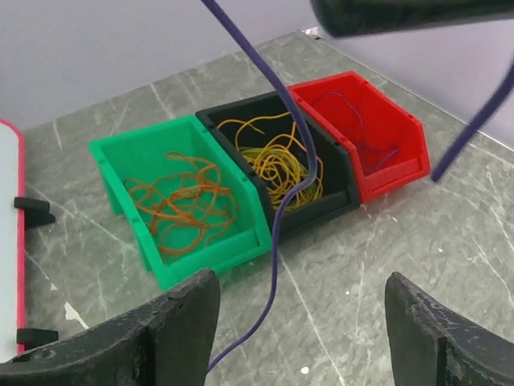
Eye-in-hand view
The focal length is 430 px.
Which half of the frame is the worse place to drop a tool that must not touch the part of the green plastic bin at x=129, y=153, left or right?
left
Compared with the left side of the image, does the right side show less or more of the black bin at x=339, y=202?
more
